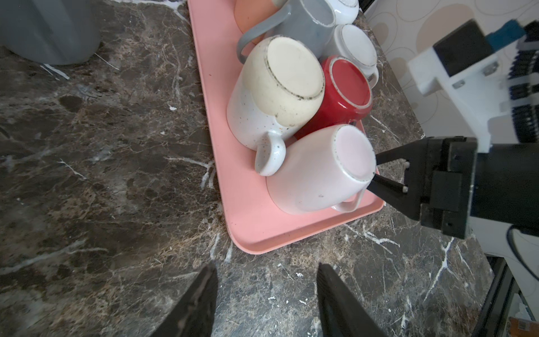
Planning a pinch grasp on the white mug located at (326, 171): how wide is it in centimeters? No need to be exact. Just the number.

9

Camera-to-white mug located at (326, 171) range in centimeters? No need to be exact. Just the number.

16

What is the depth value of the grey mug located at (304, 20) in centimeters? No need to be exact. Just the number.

20

